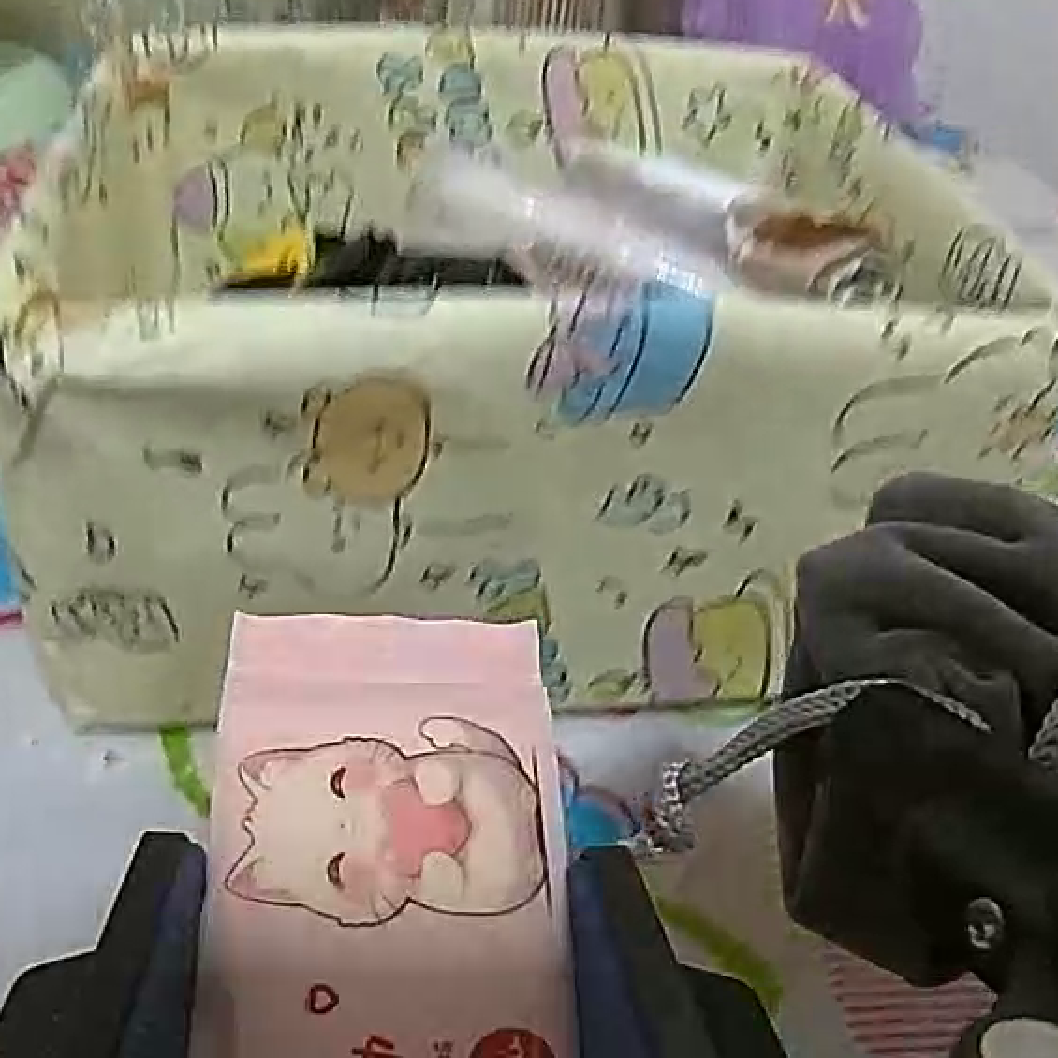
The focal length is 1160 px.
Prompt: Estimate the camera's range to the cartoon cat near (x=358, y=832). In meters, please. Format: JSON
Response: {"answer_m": 0.123}

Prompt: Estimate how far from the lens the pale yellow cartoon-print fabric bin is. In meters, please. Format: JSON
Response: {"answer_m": 0.187}

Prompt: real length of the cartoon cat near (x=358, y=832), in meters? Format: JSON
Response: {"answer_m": 0.033}

